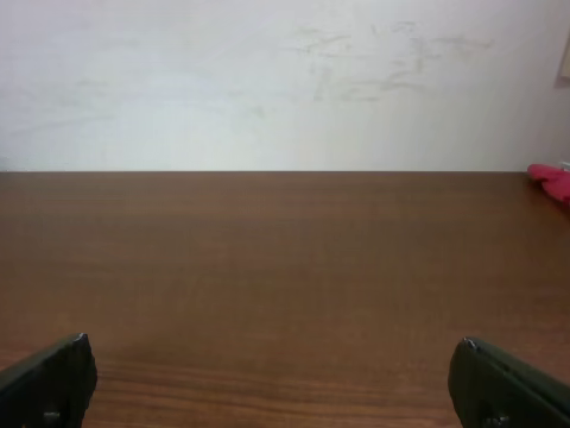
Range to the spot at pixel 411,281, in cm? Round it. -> 38 cm.
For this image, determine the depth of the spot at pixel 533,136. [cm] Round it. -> 58 cm.
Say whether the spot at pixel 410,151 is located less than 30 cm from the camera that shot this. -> No.
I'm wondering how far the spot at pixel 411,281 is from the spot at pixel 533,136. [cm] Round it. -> 36 cm.
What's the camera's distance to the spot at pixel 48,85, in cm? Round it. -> 58 cm.
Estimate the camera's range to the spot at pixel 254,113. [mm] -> 586 mm.
